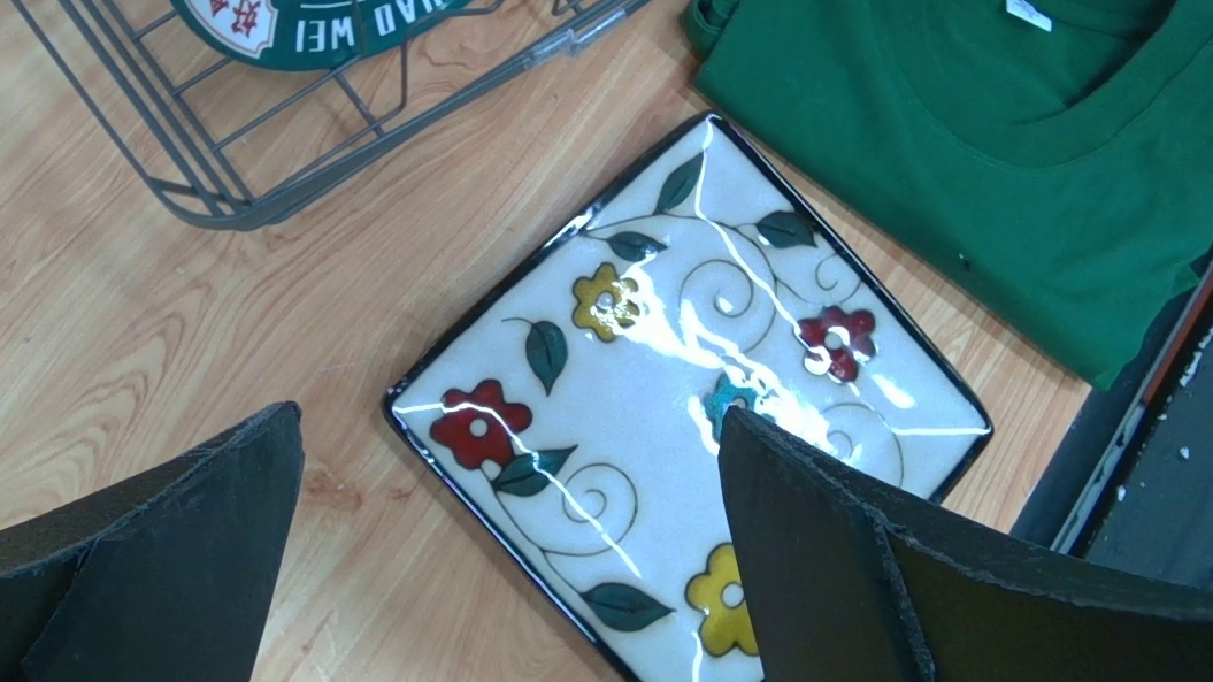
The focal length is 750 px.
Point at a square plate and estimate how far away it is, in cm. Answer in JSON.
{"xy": [683, 433], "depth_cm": 34.3}
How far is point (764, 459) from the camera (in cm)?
12.2
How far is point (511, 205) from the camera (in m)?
0.35
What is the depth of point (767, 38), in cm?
35.3
